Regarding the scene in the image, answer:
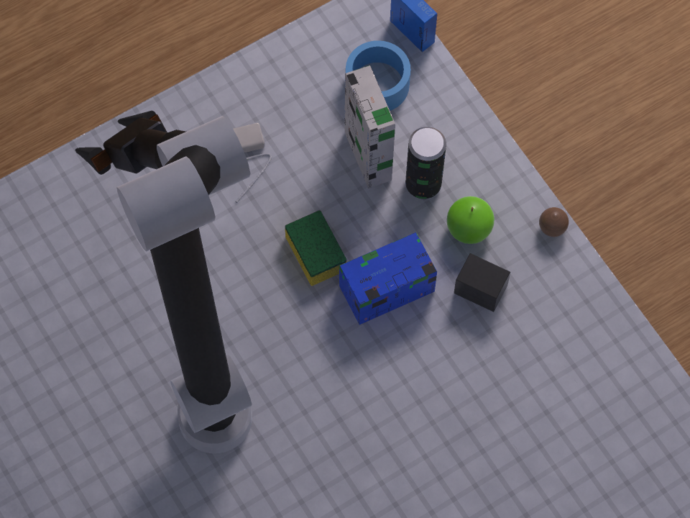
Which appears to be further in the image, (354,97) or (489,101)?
(489,101)

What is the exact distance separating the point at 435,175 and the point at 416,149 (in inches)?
2.66

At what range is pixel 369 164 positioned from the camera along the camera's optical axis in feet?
9.018

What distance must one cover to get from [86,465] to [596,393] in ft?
2.342

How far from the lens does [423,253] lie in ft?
8.856

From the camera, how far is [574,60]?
11.869 ft

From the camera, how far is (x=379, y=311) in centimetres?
272.6

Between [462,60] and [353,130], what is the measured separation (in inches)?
34.85

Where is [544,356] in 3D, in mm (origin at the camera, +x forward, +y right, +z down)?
(2718, 281, 137)

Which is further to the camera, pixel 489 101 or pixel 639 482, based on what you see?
pixel 489 101

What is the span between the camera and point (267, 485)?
2641 mm

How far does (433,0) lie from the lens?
3.668m

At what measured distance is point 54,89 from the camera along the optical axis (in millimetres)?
3587

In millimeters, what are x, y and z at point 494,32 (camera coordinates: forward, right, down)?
(3641, 283, -426)

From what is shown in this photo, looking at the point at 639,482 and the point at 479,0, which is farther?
the point at 479,0

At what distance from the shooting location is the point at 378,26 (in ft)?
9.615

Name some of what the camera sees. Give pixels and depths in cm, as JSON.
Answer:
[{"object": "sponge", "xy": [315, 247], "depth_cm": 274.1}]

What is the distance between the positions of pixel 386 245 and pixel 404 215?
11.4 cm
